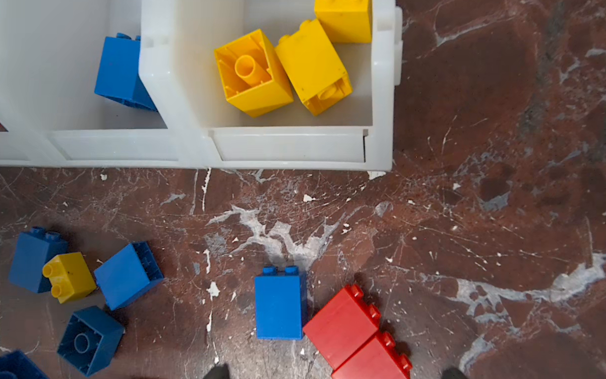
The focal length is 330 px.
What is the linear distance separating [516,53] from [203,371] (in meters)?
0.296

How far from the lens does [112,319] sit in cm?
27.0

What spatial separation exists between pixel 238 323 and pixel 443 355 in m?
0.141

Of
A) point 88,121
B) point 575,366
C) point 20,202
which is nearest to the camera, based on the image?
point 575,366

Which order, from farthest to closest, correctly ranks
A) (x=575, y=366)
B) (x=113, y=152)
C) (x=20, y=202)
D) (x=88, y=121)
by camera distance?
(x=20, y=202)
(x=88, y=121)
(x=113, y=152)
(x=575, y=366)

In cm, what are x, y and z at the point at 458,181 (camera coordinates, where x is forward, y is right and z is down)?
(20.7, 10.1, -0.5)

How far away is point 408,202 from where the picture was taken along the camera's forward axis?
0.707ft

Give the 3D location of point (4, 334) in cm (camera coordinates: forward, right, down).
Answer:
(30.9, -25.1, 11.5)

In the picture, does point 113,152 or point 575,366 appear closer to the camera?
point 575,366

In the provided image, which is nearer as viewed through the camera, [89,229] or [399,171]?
[399,171]

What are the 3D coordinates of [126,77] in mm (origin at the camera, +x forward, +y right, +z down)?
(241, -119, -71)

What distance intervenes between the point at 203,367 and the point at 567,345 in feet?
0.792

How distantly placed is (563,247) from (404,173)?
0.336 ft

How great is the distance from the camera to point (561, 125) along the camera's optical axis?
0.626ft

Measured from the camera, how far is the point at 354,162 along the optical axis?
0.637ft

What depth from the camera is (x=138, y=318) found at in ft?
0.891

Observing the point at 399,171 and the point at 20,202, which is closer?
the point at 399,171

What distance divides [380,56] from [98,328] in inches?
10.16

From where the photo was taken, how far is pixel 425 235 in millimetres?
212

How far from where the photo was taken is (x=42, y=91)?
0.241 metres

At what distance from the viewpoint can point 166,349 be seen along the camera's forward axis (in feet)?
0.862

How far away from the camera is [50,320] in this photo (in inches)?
11.65

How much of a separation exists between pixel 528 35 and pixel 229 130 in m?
0.194
